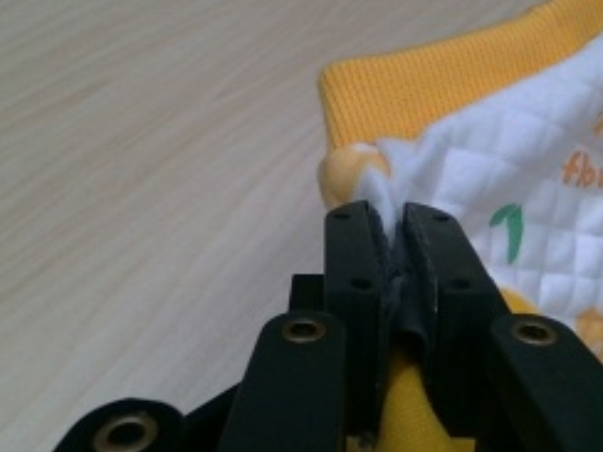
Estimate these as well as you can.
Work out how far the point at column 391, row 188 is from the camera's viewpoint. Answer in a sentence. I'd say 10.0 centimetres.
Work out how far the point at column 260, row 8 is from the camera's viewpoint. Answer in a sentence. I'd say 34.0 centimetres.
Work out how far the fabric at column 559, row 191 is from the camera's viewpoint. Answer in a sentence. I'd say 12.0 centimetres.
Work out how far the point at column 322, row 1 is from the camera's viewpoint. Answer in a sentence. I'd say 34.2 centimetres.
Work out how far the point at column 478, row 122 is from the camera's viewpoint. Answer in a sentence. I'd say 10.1 centimetres.
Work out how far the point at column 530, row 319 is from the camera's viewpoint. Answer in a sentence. I'd say 7.0 centimetres.
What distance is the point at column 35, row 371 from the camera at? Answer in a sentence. I'd say 22.1 centimetres.
